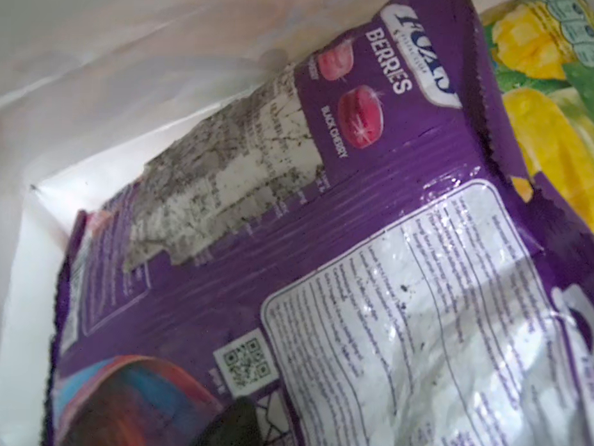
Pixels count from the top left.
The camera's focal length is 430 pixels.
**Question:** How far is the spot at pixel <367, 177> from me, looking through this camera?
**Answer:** 0.103 m.

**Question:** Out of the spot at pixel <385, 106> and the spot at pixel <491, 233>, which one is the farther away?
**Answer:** The spot at pixel <385, 106>.

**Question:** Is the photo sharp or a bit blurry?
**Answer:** A bit blurry

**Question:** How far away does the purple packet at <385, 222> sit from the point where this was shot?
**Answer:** 0.095 m.

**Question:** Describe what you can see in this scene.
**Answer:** A purple Fox's Berries packet lies inside a white container, with its printed back panel and a QR code showing. Part of the packet is covered by a worn, greyish patch. Another packet with yellow fruit and green leaves on it is partly visible at the upper right.

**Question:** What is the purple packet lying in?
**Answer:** A white container

